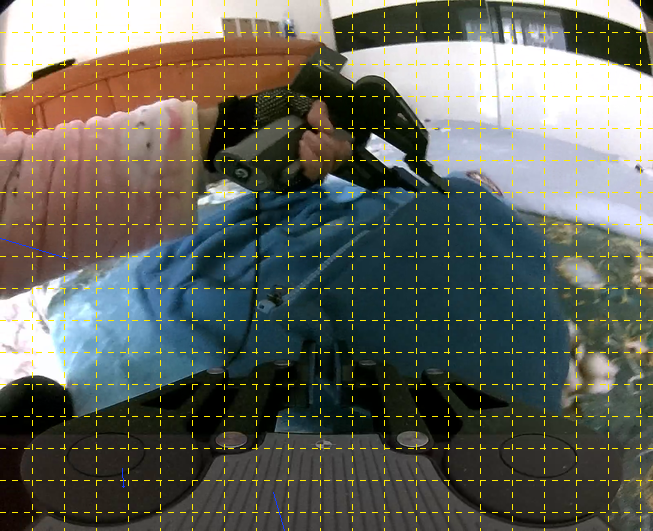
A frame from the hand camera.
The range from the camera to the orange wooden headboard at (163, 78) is 84.6 centimeters.
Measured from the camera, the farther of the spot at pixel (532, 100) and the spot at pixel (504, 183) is the spot at pixel (532, 100).
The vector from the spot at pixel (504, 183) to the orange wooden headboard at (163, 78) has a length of 115.7 centimeters.
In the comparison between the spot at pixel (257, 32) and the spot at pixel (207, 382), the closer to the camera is the spot at pixel (207, 382).
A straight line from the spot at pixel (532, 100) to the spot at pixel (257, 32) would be 153.9 centimeters long.
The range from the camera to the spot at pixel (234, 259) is 40.7 centimeters.
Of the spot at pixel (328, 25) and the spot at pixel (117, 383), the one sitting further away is the spot at pixel (328, 25).
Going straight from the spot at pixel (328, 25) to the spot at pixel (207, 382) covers 232.4 centimeters.
